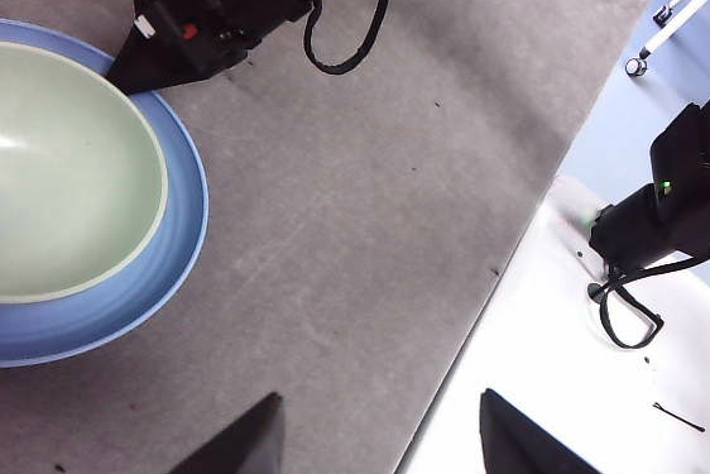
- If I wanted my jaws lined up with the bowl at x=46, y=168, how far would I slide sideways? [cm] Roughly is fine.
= 20 to the left
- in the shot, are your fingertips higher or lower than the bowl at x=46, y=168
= lower
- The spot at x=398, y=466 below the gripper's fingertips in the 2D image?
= yes
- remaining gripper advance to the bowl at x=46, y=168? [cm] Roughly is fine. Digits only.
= 23
